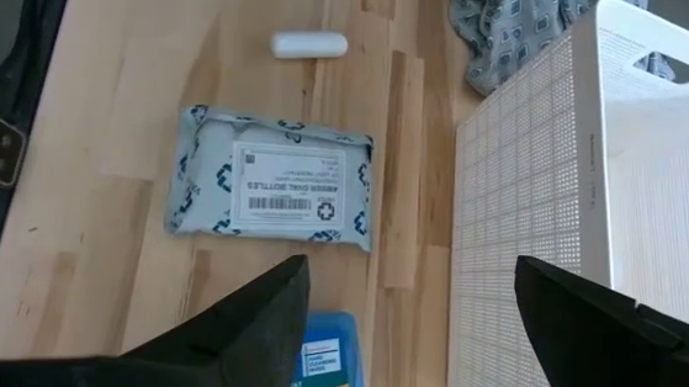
What's the move from fingertips to the blue box located at (328, 380), per gripper axis? [cm] Leave out the unit. Positive means right and up and forward.
[-6, -21, 17]
